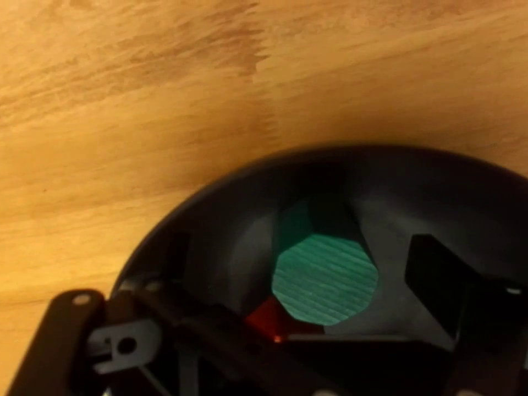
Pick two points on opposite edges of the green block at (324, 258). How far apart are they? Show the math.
Actual span ≈ 3.7 cm
Edges: (271, 281), (364, 242)
Apparent span = √((364 − 271)² + (281 − 242)²) = 101 px
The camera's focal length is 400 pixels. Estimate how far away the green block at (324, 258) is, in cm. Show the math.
Distance = focal length × actual span ÷ apparent span = 400 × 3.7 ÷ 101 = 14.7 cm
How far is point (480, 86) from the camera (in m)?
0.156
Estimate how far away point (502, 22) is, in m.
0.147
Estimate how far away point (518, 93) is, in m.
0.156
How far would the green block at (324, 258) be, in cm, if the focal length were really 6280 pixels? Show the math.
Distance = focal length × actual span ÷ apparent span = 6280 × 3.7 ÷ 101 = 230.1 cm
